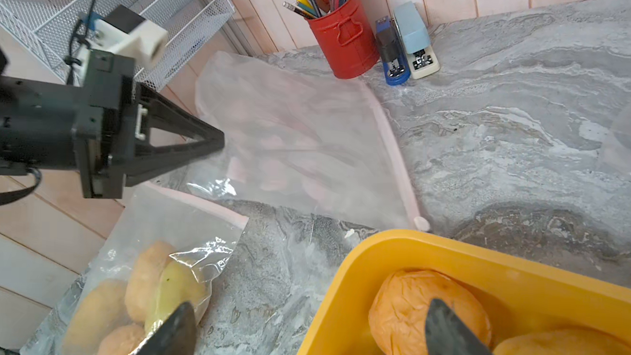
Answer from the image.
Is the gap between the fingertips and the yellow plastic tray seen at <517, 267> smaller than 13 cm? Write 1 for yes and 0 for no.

0

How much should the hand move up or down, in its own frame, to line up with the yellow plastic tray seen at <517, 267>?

down 6.9 cm

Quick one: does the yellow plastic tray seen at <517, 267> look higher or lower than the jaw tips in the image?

higher

